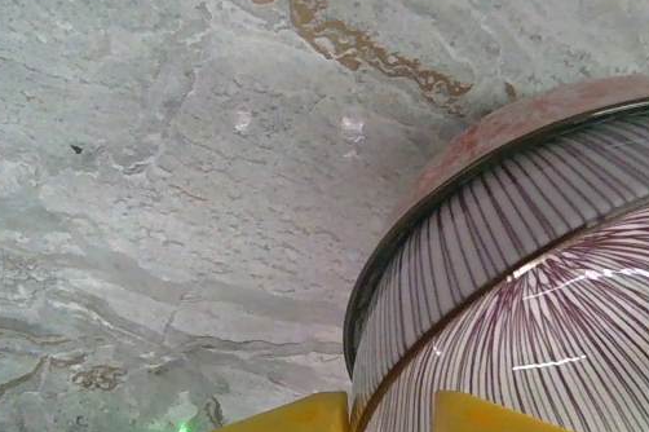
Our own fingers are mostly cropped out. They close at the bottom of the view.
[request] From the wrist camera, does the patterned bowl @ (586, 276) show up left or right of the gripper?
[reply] right
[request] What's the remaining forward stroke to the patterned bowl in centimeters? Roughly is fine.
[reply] 5 cm
